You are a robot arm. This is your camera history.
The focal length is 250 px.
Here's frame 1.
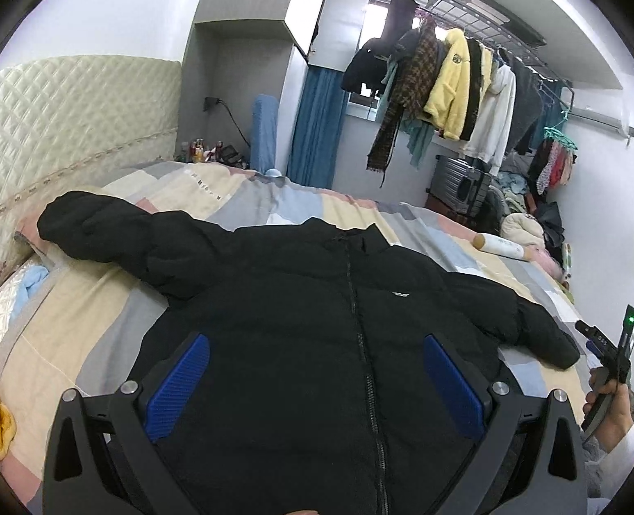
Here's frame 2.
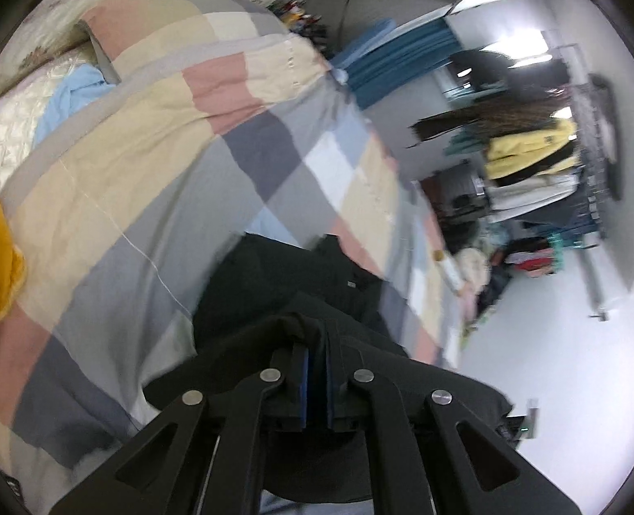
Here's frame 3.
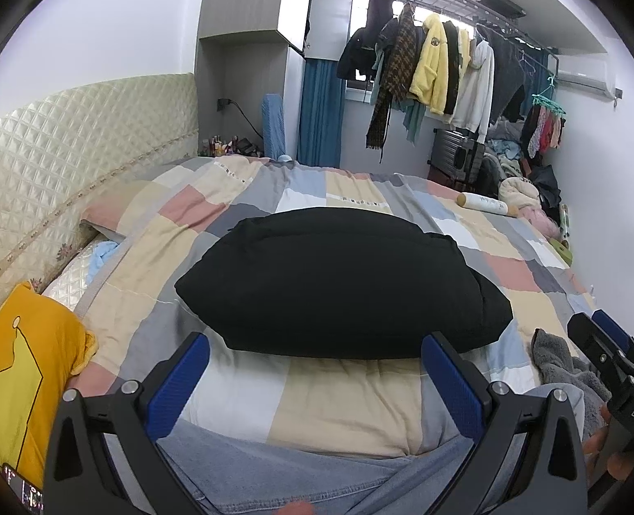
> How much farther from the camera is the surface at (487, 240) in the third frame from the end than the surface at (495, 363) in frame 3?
0.437 meters
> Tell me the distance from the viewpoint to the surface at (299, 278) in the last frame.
0.319 meters
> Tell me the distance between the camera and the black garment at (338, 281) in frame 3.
0.320 meters
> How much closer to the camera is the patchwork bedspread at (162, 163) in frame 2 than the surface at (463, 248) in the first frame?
0.499 meters
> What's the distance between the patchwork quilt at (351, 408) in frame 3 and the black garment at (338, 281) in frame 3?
0.187 meters
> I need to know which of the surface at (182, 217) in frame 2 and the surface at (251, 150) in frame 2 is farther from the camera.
The surface at (251, 150) in frame 2
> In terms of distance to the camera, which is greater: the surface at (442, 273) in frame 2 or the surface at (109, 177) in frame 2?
The surface at (442, 273) in frame 2
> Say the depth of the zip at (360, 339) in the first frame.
0.331 meters
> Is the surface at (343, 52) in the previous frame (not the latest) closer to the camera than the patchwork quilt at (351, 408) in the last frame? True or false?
False
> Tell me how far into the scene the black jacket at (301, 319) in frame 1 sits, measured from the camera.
0.340 meters
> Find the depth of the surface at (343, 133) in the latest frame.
2.214 meters
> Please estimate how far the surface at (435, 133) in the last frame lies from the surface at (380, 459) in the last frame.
2.618 meters
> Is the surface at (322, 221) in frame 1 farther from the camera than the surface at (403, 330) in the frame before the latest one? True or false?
False
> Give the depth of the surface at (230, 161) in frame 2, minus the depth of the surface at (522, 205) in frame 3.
-1.076 meters
